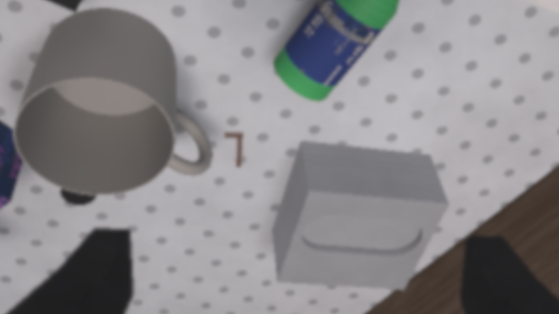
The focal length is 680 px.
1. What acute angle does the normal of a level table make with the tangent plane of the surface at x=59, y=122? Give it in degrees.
2 degrees
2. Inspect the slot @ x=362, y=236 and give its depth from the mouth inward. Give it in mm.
7 millimeters
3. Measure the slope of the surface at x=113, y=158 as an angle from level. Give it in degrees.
89 degrees
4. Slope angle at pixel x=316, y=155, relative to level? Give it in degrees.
90 degrees
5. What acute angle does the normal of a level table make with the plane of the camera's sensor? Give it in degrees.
46 degrees
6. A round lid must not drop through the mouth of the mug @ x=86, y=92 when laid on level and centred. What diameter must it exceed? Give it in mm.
96 millimeters
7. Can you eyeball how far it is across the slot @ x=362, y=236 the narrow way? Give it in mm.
44 millimeters
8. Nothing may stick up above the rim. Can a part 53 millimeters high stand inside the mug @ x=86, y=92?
yes
